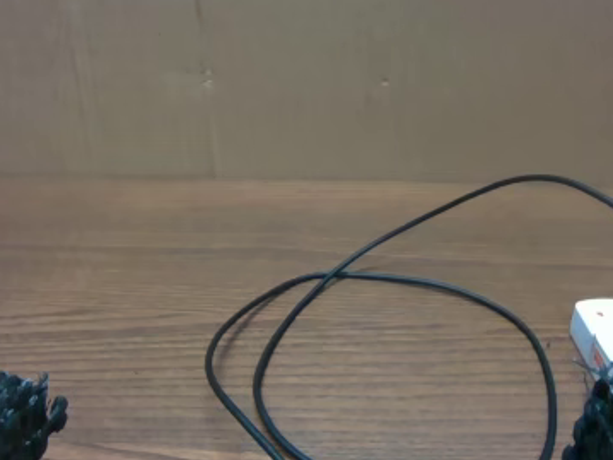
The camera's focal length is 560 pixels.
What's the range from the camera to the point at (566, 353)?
About 37.3 centimetres
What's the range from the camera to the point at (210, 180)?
About 64.4 centimetres
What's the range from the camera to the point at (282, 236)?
About 52.1 centimetres
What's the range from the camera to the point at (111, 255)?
About 50.2 centimetres
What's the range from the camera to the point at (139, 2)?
About 56.9 centimetres
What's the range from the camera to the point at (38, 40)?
About 59.8 centimetres
